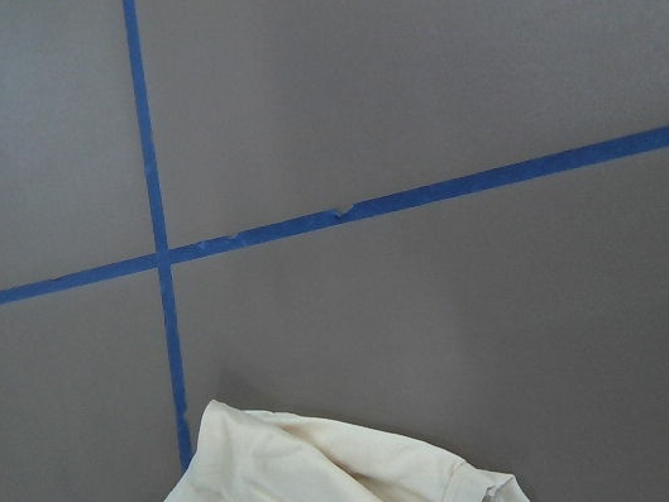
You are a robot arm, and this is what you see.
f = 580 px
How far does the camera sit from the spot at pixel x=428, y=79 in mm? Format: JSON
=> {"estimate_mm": 328}
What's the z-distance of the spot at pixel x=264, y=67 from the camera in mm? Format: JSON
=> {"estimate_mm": 370}
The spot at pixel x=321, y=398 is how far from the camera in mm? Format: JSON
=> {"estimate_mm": 333}
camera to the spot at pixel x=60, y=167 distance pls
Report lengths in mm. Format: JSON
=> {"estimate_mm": 433}
